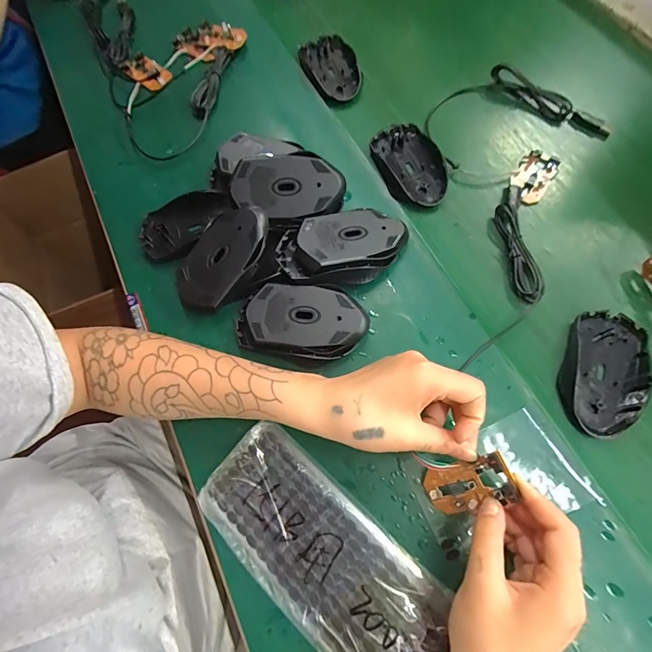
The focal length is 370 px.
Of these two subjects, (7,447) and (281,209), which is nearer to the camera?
(7,447)

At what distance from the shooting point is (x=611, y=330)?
34.9cm

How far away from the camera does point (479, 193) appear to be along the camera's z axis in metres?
0.417

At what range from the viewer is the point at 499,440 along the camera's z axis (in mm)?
301

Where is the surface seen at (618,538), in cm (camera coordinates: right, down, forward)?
(22.7, 16.4, 29.0)

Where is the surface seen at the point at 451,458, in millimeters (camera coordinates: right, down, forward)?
(98, 103, 292)

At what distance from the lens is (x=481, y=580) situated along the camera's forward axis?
23.7 cm

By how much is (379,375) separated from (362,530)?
0.129 m

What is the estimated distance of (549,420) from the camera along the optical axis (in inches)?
12.89

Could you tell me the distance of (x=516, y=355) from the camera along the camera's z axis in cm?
34.5

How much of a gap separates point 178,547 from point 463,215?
1.431ft

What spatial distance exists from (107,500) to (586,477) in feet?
1.397

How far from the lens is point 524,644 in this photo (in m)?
0.216

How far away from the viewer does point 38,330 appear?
0.842 ft

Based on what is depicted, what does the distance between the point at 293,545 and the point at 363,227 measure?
28.5 cm

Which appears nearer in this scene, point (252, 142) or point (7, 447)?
point (7, 447)

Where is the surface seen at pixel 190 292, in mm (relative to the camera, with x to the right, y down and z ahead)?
(-131, -33, 361)

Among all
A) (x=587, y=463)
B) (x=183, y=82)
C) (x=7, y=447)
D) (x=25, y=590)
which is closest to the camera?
(x=25, y=590)

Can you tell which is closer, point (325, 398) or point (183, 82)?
point (325, 398)

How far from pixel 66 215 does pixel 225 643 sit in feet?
2.862

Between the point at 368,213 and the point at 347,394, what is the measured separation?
20.0cm

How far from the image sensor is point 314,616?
0.917ft

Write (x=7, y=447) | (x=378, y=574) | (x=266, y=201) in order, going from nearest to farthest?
(x=7, y=447), (x=378, y=574), (x=266, y=201)
